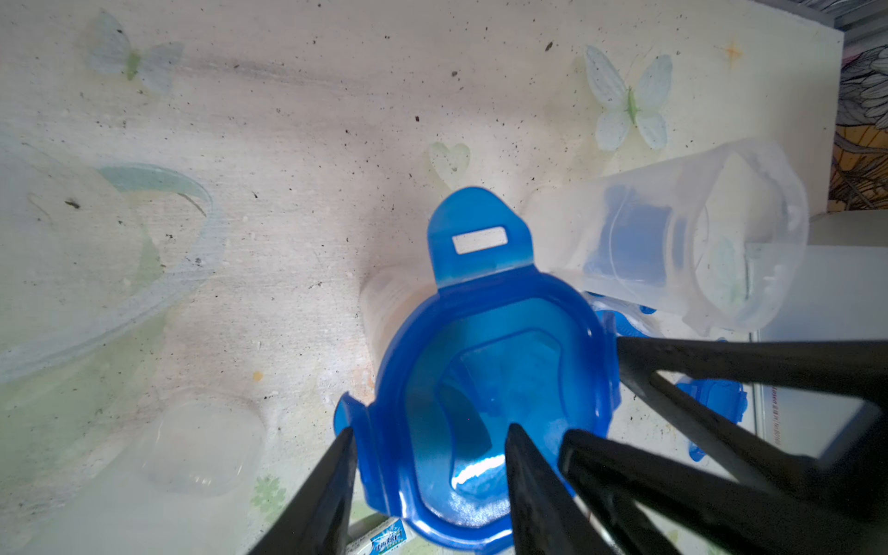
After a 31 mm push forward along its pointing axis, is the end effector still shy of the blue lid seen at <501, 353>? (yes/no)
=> no
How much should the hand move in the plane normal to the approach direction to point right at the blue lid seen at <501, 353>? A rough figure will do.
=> 22 mm right, 19 mm up
